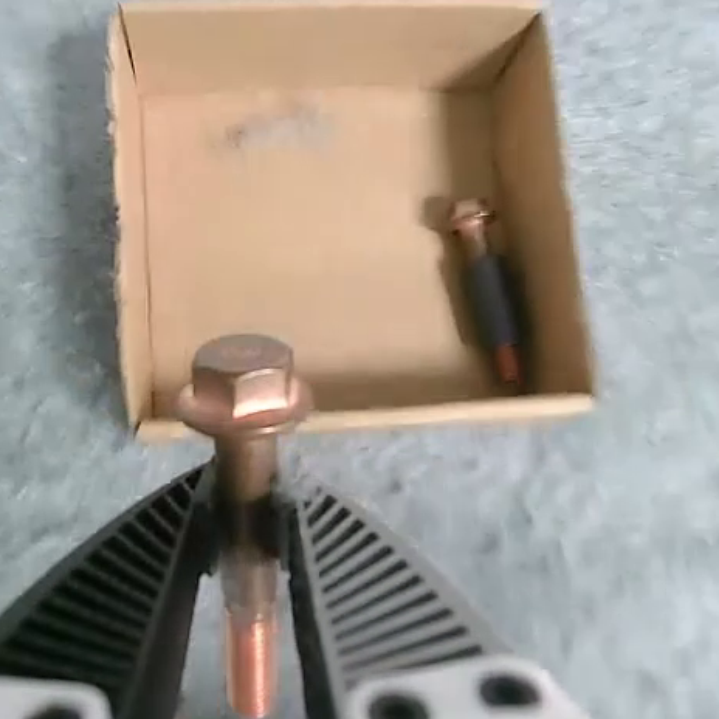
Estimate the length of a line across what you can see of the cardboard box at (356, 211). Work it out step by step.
True size ≈ 16.0 cm
Opposite edges: (118, 221), (568, 203)
Size in the image = √((568 - 118)² + (221 - 203)²) = 450 px
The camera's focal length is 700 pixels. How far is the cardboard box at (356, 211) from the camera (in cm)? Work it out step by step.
Distance from the camera = focal length · true size / size in the image = 700 · 16.0 / 450 = 24.9 cm
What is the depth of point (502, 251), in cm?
28.3
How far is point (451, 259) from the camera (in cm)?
28.4
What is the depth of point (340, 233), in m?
0.28
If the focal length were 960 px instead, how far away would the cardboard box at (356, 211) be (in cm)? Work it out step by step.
Distance from the camera = focal length · true size / size in the image = 960 · 16.0 / 450 = 34.1 cm
